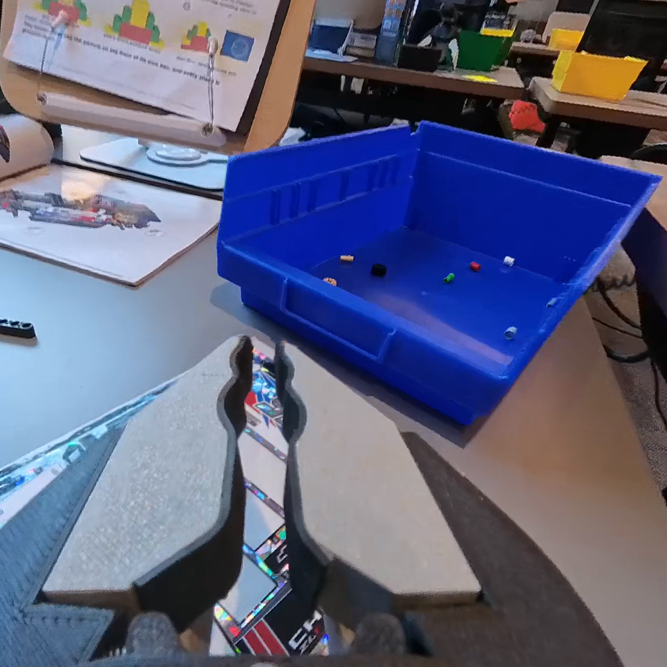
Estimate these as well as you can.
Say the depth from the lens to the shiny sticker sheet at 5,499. Roughly 6.6 in.
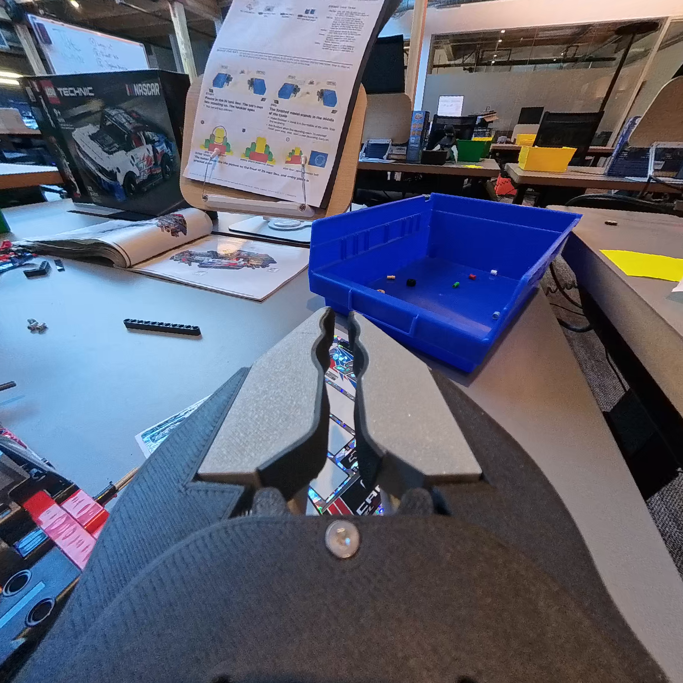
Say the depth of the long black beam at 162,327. Roughly 12.1 in.
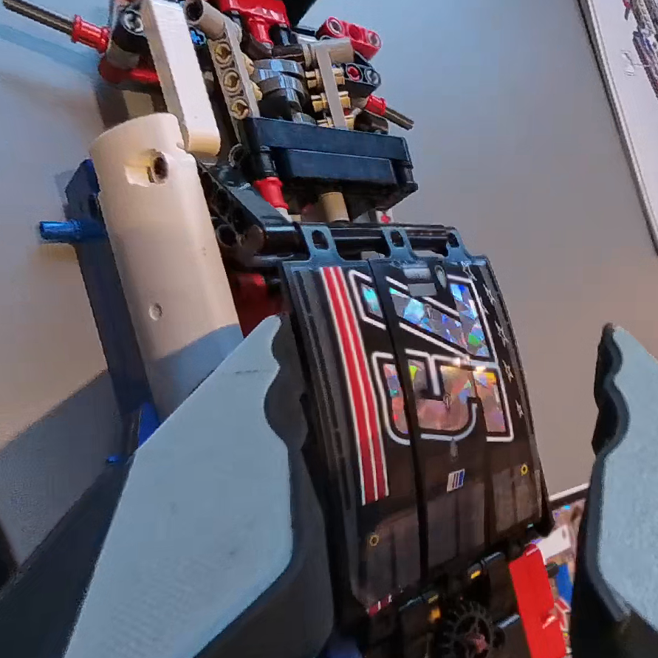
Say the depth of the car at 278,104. Roughly 7.4 in.
